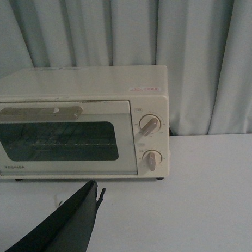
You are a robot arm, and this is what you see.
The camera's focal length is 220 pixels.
> What is the separation between the fingertips and the oven near column 77, row 122 in cm?
31.8
